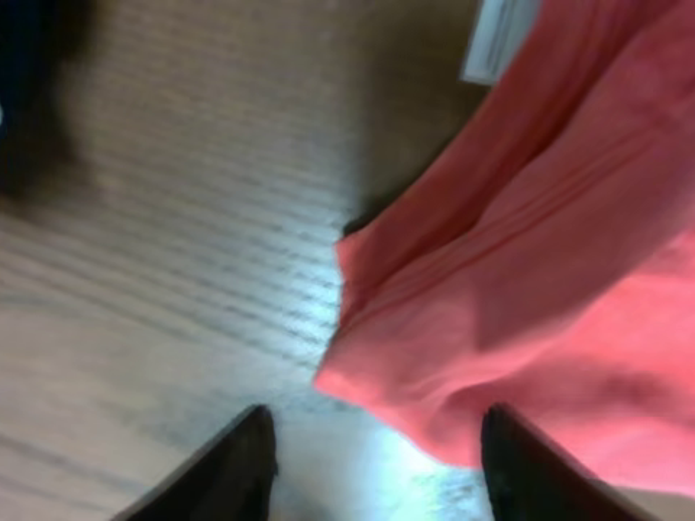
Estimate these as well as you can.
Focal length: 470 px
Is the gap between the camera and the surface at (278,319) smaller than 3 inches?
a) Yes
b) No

b) No

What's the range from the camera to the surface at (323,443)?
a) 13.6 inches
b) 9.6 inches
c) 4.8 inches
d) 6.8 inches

d) 6.8 inches

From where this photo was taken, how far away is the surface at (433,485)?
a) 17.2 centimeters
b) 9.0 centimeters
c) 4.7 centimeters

a) 17.2 centimeters

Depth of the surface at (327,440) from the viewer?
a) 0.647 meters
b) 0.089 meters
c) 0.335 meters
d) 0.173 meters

d) 0.173 meters

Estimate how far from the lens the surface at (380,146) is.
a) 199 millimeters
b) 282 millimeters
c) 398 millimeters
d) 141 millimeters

d) 141 millimeters

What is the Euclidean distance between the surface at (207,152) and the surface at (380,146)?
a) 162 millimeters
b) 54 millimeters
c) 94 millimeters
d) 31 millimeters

b) 54 millimeters

